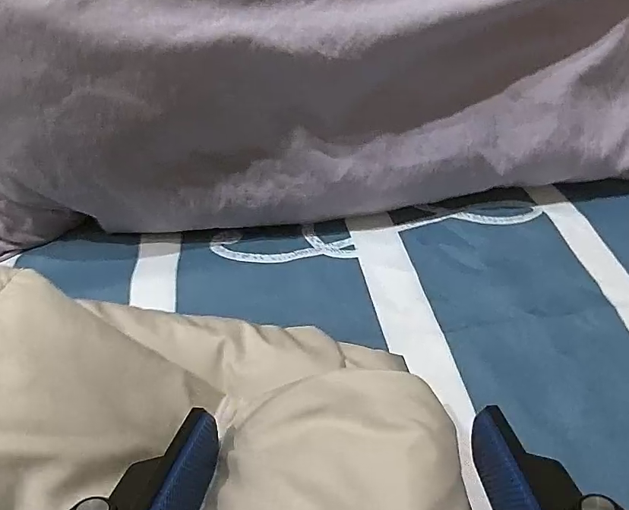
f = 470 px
1. When you look at this picture and think about how far things are from the camera, which would you say is nearer, the spot at pixel <626, 429> or the spot at pixel <154, 405>?
Closer: the spot at pixel <154, 405>
2. Find the depth of the spot at pixel <485, 13>.
Maybe 221 mm.
3. Give me the range from the camera to the spot at pixel <314, 40>.
It's 210 mm away.
